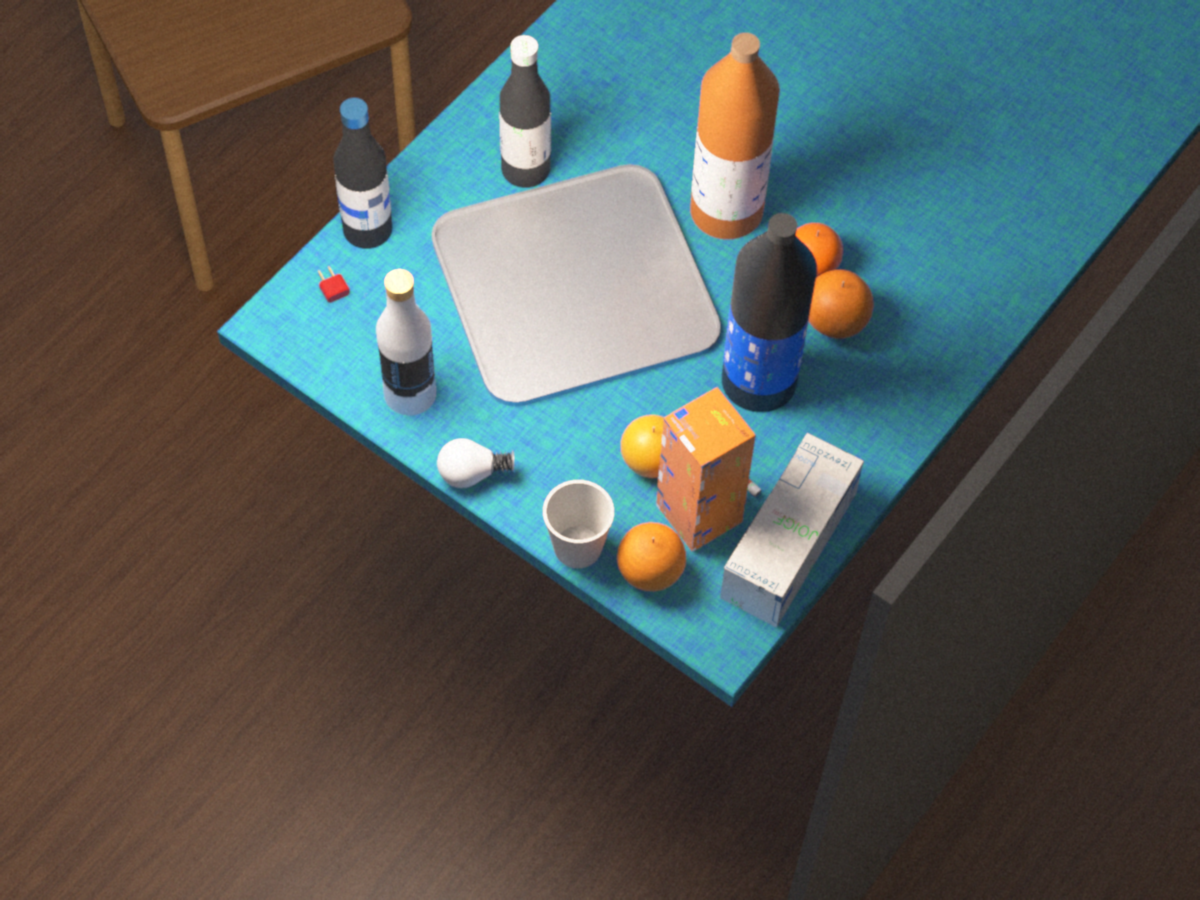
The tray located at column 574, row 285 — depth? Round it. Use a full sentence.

Along the camera's viewing axis, the tray located at column 574, row 285 is 2.7m out.

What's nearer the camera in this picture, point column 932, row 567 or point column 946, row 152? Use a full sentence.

Between point column 932, row 567 and point column 946, row 152, the one more in the foreground is point column 932, row 567.

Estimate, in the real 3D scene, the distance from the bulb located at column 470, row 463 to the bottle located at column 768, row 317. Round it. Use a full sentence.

Measured in 3D, the distance from the bulb located at column 470, row 463 to the bottle located at column 768, row 317 is 0.4m.

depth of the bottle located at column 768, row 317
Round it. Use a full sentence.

The bottle located at column 768, row 317 appears at a camera distance of 2.5m.

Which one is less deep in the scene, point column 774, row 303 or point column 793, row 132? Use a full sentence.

Comparing point column 774, row 303 and point column 793, row 132, the smaller distance from the camera belongs to point column 774, row 303.

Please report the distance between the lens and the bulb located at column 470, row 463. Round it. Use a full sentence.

The camera depth at the bulb located at column 470, row 463 is 2.6m.

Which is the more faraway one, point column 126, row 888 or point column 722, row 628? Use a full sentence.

Of point column 126, row 888 and point column 722, row 628, the camera is farther from point column 126, row 888.

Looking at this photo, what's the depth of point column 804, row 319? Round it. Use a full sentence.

The camera sees point column 804, row 319 at a depth of 2.5m.

